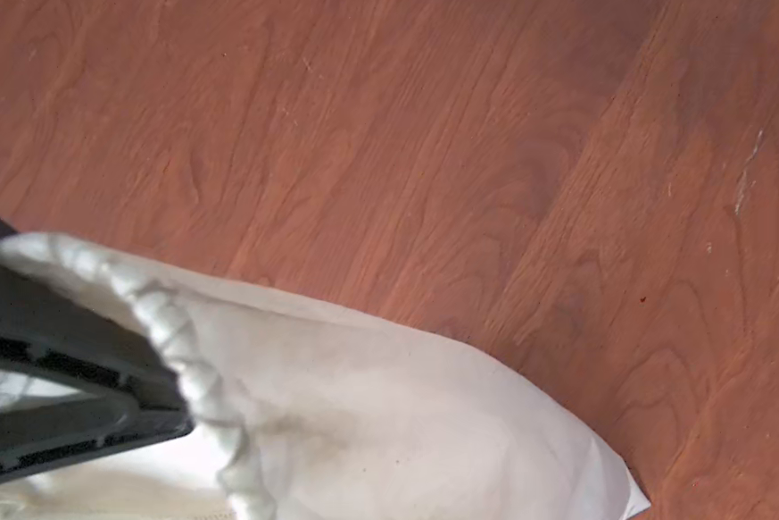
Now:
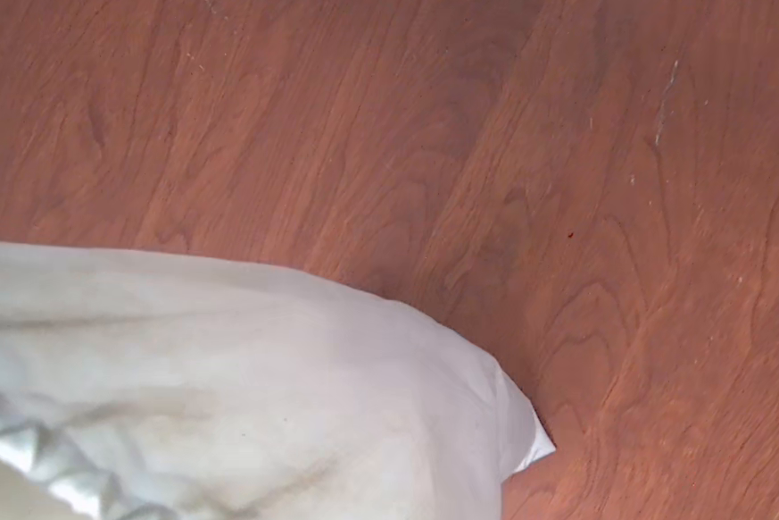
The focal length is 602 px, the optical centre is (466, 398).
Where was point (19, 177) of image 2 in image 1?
[123, 216]
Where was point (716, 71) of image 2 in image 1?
out of view
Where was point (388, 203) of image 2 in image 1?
[463, 258]
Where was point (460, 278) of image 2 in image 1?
[530, 335]
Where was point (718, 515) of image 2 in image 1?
out of view
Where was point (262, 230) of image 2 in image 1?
[342, 278]
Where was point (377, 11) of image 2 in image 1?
[463, 74]
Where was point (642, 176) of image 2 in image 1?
[720, 245]
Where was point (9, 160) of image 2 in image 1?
[116, 200]
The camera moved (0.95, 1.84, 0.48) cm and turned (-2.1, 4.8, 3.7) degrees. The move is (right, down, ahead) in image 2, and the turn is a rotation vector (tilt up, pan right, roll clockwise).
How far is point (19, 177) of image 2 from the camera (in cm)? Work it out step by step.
In image 1: (123, 216)
Lens distortion: small, but non-square pixels can throw off triangulation
Estimated depth ~ 41.7 cm
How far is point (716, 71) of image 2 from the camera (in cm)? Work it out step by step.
In image 1: out of view, so can't triangulate
Estimated depth ~ 38.2 cm
